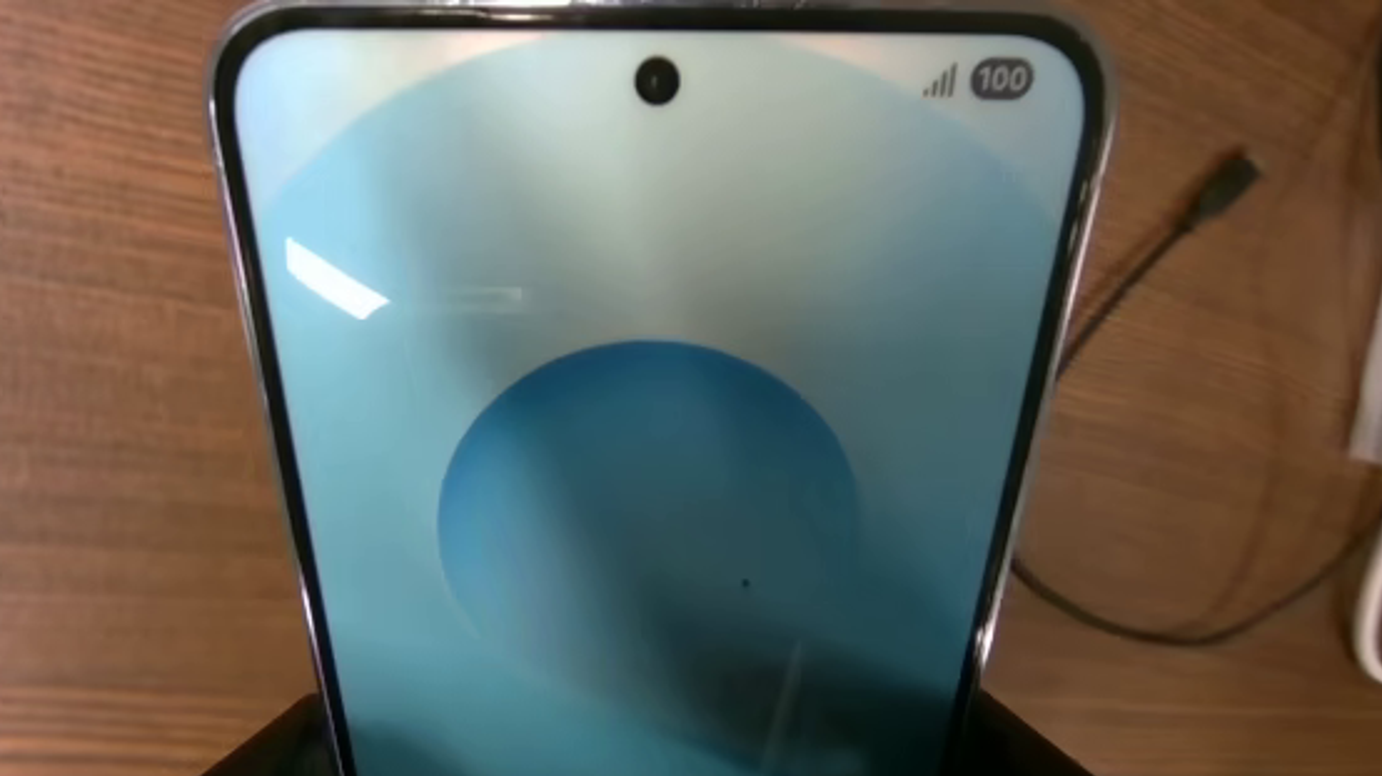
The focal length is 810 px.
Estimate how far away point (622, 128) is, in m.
0.067
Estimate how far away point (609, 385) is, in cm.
7.5
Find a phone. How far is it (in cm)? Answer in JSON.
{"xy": [659, 245], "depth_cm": 7.0}
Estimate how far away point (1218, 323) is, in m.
0.310
